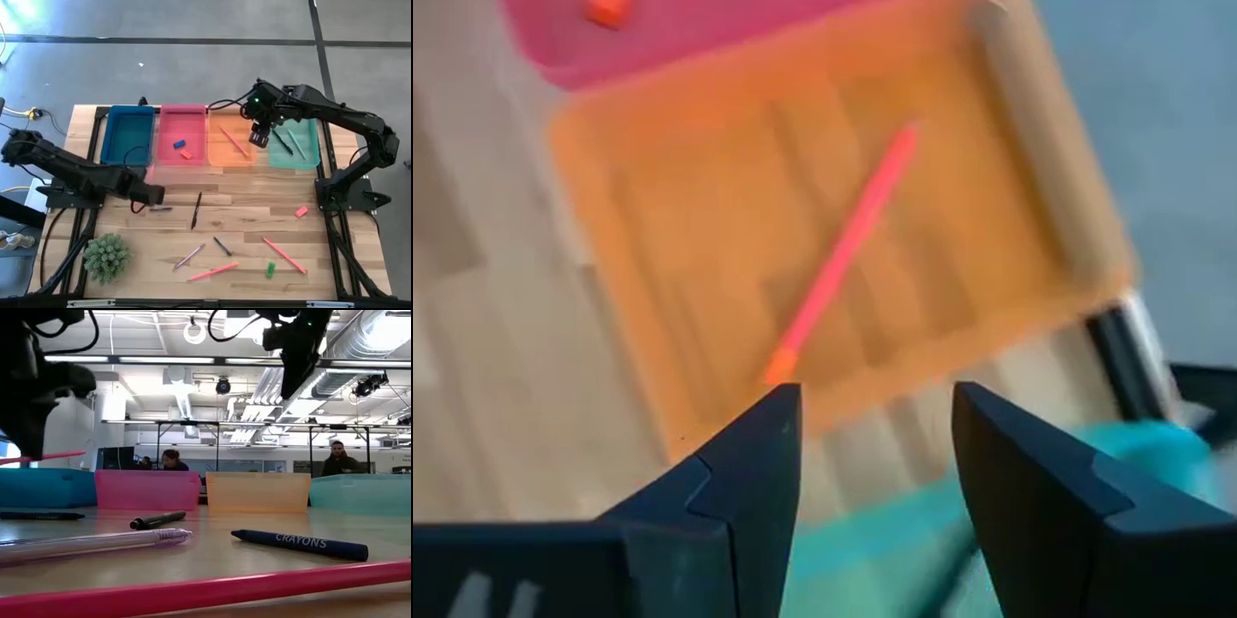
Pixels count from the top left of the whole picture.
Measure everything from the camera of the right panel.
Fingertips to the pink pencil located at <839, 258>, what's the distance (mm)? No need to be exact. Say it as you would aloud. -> Two hundred twenty-nine millimetres.
